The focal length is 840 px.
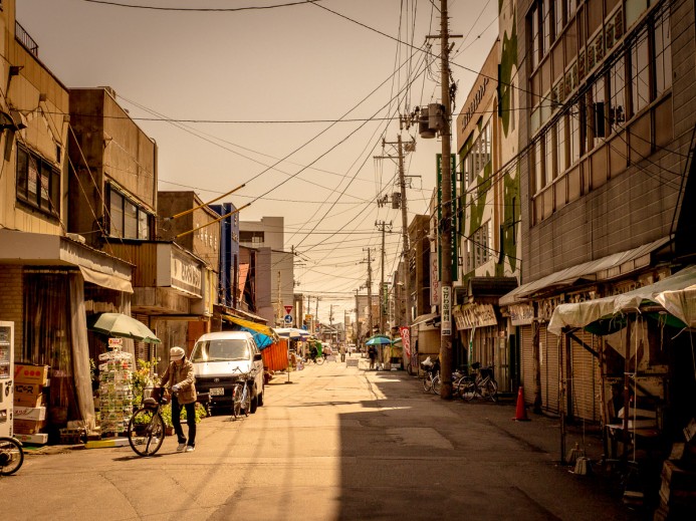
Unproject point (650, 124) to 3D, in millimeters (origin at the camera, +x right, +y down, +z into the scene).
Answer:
(5801, -2602, 16109)

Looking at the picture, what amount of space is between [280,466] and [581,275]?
792cm

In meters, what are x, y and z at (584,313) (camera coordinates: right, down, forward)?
(3.23, 0.73, 11.48)

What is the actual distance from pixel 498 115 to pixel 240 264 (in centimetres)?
3664

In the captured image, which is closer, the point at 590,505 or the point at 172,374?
the point at 590,505

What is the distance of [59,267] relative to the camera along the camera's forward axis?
16703 millimetres

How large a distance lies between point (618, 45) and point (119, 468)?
12936mm

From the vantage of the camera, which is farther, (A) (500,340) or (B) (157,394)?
(A) (500,340)

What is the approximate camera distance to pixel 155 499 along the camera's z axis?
402 inches

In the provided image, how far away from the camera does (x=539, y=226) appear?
2562 centimetres

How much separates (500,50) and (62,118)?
17.4m

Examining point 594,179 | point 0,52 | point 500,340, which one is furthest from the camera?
point 500,340

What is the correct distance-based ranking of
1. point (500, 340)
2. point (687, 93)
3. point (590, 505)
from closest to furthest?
point (590, 505) < point (687, 93) < point (500, 340)

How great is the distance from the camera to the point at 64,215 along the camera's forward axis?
21.6 metres

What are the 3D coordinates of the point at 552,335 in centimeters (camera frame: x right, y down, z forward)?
(582, 214, 2386)

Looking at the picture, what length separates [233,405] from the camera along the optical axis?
21984 millimetres

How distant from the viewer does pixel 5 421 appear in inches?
522

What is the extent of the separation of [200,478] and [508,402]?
59.8ft

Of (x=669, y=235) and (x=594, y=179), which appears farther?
(x=594, y=179)

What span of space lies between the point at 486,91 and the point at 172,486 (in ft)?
88.6

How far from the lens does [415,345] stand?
183 feet

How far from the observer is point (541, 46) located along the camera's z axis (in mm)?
25734

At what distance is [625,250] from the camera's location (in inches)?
690
